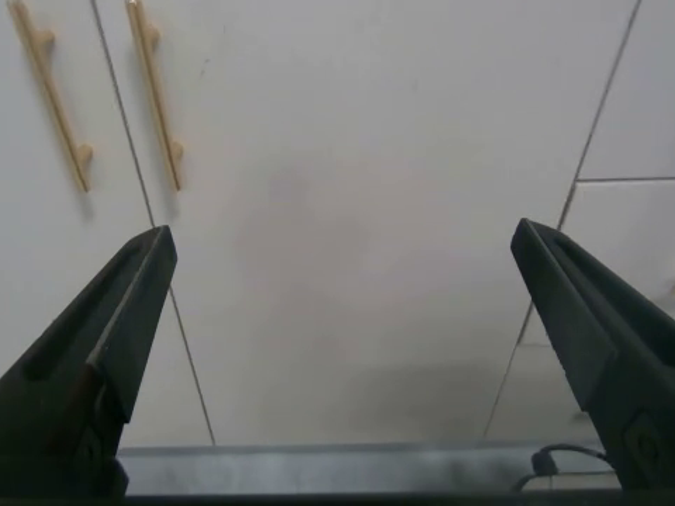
Q1. How far from the camera would you say the spot at pixel column 575, row 45 is (inches)? Answer in a sentence.
A1. It's roughly 13.1 inches from the lens.

Q2. Give the depth of the spot at pixel column 492, row 248 relative to the camera. Use inches. Tell me briefly.
A2. About 17.6 inches from the camera.

Q3. If you stretched a string from the spot at pixel column 234, row 87 straight to the spot at pixel column 343, row 426, how long would it be (inches)? Tell me briefly.
A3. Close to 18.8 inches.

Q4. distance from the spot at pixel column 483, row 468 to the spot at pixel column 492, row 248 (inches)? Tell me briefly.
A4. Roughly 19.7 inches.

